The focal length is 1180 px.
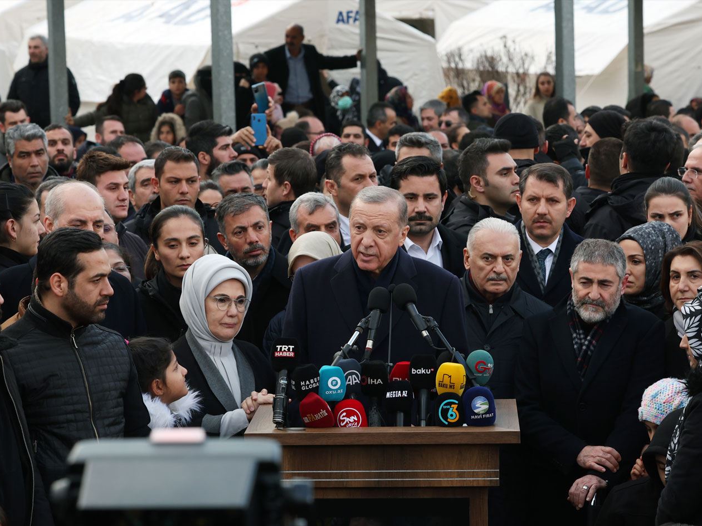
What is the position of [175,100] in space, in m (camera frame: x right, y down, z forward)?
(-2.23, -2.07, 15.04)

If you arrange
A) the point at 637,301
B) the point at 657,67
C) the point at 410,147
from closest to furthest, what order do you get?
the point at 637,301 < the point at 410,147 < the point at 657,67

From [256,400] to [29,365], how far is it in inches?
40.3

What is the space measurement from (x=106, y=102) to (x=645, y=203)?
8562 mm

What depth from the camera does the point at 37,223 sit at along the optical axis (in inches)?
257

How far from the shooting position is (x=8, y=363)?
14.8ft

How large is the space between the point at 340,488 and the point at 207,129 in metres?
6.43

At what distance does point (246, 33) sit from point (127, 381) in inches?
568

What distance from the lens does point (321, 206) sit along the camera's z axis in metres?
7.01

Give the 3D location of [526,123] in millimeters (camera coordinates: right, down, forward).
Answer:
(1349, -1077, 9027)

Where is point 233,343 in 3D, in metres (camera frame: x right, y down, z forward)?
(-0.57, 0.39, 5.67)

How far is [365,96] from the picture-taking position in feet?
48.8

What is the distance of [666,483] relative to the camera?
4424 millimetres

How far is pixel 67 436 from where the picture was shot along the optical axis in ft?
15.2

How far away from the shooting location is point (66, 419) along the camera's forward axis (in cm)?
464

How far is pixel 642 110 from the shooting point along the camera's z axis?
14.5 m

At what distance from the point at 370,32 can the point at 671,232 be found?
9027 mm

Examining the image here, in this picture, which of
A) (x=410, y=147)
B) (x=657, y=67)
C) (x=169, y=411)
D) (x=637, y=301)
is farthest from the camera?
(x=657, y=67)

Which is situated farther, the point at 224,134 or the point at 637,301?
the point at 224,134

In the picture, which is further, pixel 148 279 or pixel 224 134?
pixel 224 134

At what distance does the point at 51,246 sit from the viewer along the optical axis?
486 centimetres

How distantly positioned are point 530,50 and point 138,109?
10.2m

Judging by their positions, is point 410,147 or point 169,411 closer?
point 169,411
